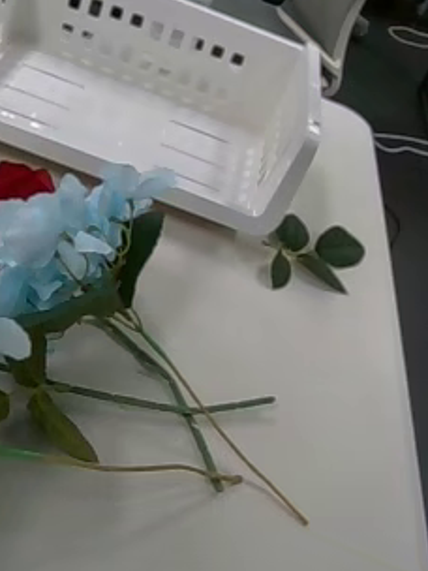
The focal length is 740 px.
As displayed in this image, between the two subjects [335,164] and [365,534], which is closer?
[365,534]

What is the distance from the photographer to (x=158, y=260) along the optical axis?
2.158ft

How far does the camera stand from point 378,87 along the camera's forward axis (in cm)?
329.0

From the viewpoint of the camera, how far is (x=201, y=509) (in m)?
0.481

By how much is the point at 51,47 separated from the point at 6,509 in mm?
609

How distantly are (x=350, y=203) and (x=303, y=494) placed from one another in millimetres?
425

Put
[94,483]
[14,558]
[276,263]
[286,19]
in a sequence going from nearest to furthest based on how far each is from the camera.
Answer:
[14,558] < [94,483] < [276,263] < [286,19]

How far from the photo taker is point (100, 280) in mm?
488

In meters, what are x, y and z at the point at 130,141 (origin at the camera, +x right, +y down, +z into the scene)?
(-0.089, -0.151, 0.772)

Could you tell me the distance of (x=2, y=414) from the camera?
45.8 cm

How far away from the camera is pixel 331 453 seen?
0.562m

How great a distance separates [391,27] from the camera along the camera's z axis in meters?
4.004

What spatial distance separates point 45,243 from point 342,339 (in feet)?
1.017

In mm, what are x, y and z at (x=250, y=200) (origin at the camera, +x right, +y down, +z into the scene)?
(36, -88, 766)

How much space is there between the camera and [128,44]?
858mm

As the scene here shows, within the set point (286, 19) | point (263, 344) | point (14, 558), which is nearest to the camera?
point (14, 558)

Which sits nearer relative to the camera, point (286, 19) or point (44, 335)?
point (44, 335)

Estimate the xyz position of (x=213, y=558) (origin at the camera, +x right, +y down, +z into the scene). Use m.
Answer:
(-0.001, 0.170, 0.457)

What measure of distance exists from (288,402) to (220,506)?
122 mm

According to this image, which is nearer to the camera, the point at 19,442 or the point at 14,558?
the point at 14,558

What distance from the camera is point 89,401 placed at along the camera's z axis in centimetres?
51.1

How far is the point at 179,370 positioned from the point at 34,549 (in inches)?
7.46

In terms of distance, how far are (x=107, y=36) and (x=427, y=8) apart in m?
3.709
